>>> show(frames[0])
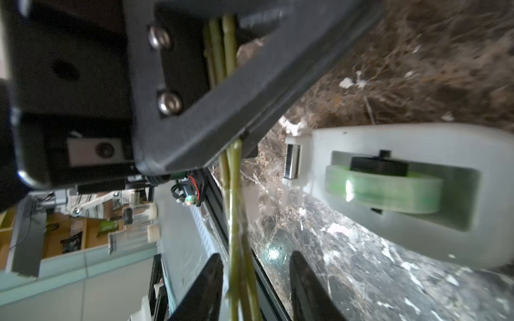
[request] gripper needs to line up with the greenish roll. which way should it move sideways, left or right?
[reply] right
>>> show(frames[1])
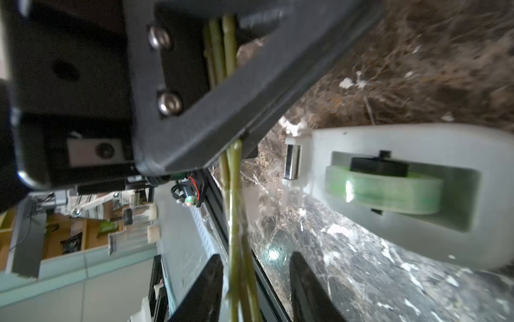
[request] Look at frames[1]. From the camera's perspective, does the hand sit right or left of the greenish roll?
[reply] left
